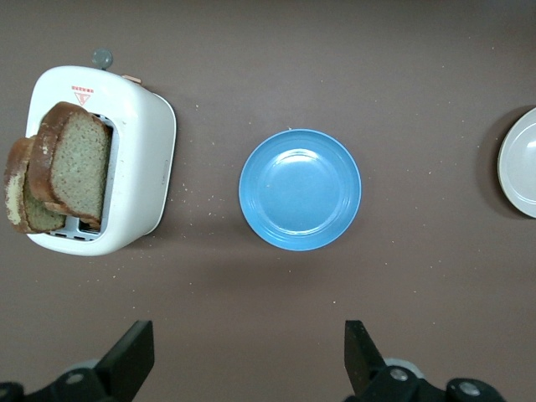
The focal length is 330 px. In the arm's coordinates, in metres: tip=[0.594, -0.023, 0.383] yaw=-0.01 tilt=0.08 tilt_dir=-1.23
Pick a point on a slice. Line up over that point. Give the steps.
Slice: at (28, 215)
Going straight down, the gripper lands at: (258, 205)
Error right in the picture ≈ -0.226 m
Error up in the picture ≈ 0.030 m, after correcting for the viewing angle (in raw pixels, the point is below the landing spot)
Picture right, in the arm's axes = (cos(yaw), sin(yaw)) = (cos(-0.01), sin(-0.01)) = (1.000, -0.010)
Picture up, in the arm's axes = (-sin(yaw), cos(yaw)) = (0.010, 1.000)
Move = error right × picture right + error up × picture up = -0.226 × (1.000, -0.010) + 0.030 × (0.010, 1.000) = (-0.226, 0.032) m
New position = tip + move = (0.594, -0.023) + (-0.226, 0.032) = (0.368, 0.009) m
Distance to move = √((-0.226)² + 0.032²) = 0.228 m
Lined up before moving (within 0.02 m)? 0.228 ≥ 0.02, so no
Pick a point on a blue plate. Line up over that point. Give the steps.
Blue plate: at (300, 180)
Going straight down, the gripper lands at: (258, 205)
Error right in the picture ≈ 0.070 m
Error up in the picture ≈ 0.040 m
Picture right, in the arm's axes = (cos(yaw), sin(yaw)) = (cos(-0.01), sin(-0.01)) = (1.000, -0.010)
Picture up, in the arm's axes = (-sin(yaw), cos(yaw)) = (0.010, 1.000)
Move = error right × picture right + error up × picture up = 0.070 × (1.000, -0.010) + 0.040 × (0.010, 1.000) = (0.070, 0.039) m
New position = tip + move = (0.594, -0.023) + (0.070, 0.039) = (0.664, 0.016) m
Distance to move = √(0.070² + 0.039²) = 0.080 m
Lined up before moving (within 0.02 m)? 0.080 ≥ 0.02, so no
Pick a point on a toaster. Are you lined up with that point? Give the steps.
Toaster: at (140, 119)
Going straight down, the gripper lands at: (258, 205)
Error right in the picture ≈ -0.134 m
Error up in the picture ≈ 0.129 m
Picture right, in the arm's axes = (cos(yaw), sin(yaw)) = (cos(-0.01), sin(-0.01)) = (1.000, -0.010)
Picture up, in the arm's axes = (-sin(yaw), cos(yaw)) = (0.010, 1.000)
Move = error right × picture right + error up × picture up = -0.134 × (1.000, -0.010) + 0.129 × (0.010, 1.000) = (-0.133, 0.130) m
New position = tip + move = (0.594, -0.023) + (-0.133, 0.130) = (0.461, 0.107) m
Distance to move = √((-0.133)² + 0.130²) = 0.186 m
Lined up (within 0.02 m)? 0.186 ≥ 0.02, so no
